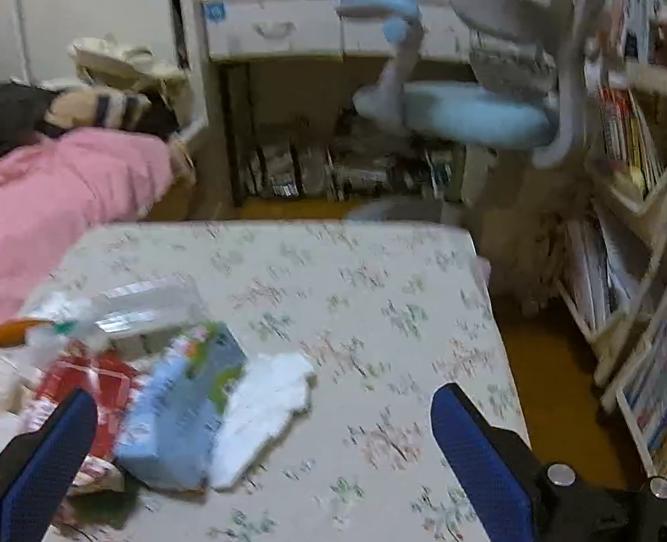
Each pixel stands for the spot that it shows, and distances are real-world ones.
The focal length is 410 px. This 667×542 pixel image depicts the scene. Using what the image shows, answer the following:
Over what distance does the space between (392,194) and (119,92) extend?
3.601 feet

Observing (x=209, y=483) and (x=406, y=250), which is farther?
(x=406, y=250)

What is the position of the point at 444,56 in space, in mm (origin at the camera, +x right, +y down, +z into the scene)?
(371, -660, 1132)

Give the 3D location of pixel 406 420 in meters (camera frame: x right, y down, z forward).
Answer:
(0.050, 0.096, 0.254)

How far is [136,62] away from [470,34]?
0.992 metres

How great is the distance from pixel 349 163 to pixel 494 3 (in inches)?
41.60

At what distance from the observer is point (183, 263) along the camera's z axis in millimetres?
445

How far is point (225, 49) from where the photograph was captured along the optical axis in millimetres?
1092

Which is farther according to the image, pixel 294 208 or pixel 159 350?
pixel 294 208

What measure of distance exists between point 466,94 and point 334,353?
57.2 cm

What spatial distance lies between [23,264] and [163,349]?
0.278m

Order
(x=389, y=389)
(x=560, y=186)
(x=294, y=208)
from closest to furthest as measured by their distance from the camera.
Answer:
(x=389, y=389), (x=560, y=186), (x=294, y=208)

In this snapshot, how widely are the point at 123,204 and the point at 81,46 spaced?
0.661 m

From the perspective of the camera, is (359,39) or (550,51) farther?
(359,39)

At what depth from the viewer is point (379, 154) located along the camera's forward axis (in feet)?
5.173

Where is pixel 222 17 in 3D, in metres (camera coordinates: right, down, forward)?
(-0.302, -0.766, 1.037)

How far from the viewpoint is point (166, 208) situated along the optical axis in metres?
0.774

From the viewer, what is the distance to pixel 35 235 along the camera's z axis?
1.462 ft

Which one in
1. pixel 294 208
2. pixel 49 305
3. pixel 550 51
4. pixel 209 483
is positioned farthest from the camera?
pixel 294 208

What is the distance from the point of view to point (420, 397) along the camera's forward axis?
271 mm

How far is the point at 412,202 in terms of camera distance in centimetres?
120.6

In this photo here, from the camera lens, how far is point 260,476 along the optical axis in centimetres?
21.7

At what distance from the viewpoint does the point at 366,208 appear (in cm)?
117.8
